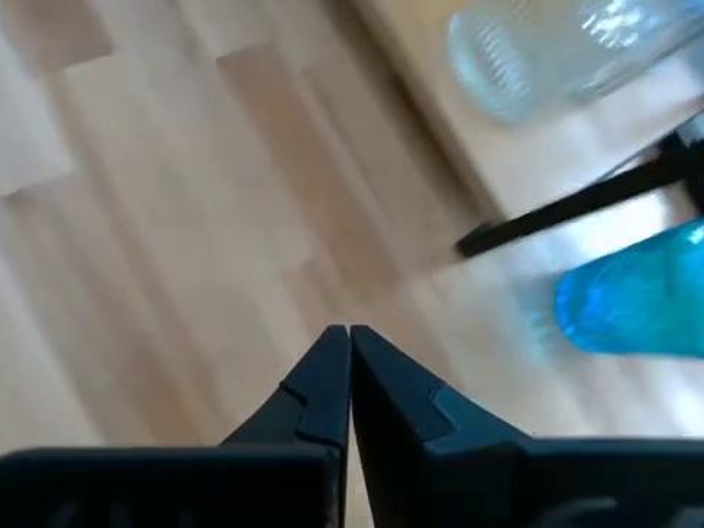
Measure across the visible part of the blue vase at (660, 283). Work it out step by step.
Real size ≈ 6.0 cm
Endpoints: (660, 233), (660, 352)
Size in pixels = 352 − 233 = 119 px
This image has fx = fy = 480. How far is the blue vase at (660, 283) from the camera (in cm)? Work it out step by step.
Depth = focal length × real size / size in pixels = 480 × 6.0 / 119 = 24.2 cm
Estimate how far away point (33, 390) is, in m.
0.19
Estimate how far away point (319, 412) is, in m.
0.07
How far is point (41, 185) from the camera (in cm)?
21.3
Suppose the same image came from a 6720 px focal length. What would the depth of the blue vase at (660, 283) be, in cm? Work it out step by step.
Depth = focal length × real size / size in pixels = 6720 × 6.0 / 119 = 338.8 cm
